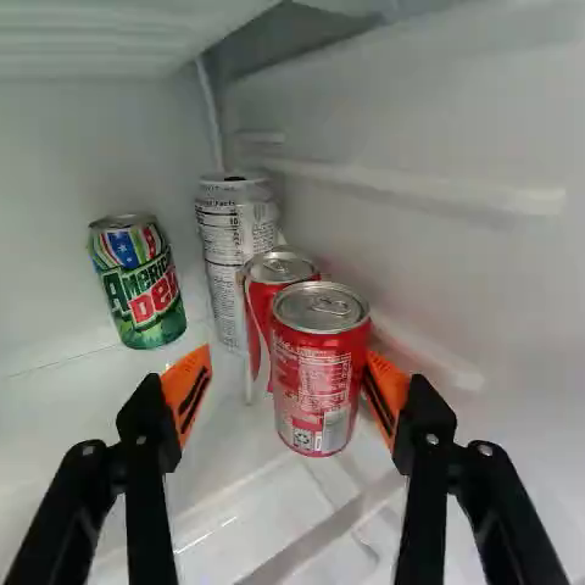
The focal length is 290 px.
Query: If the photo were rotated 180 degrees, which side of the green can seen at [131, 252] would the large white can seen at [237, 207] be on, right or left?
A) left
B) right
Result: A
Query: Seen from the camera, does reaching the green can seen at [131, 252] from its right put the hand between the red can seen at [319, 323] and the green can seen at [131, 252]?
A) no
B) yes
Result: B
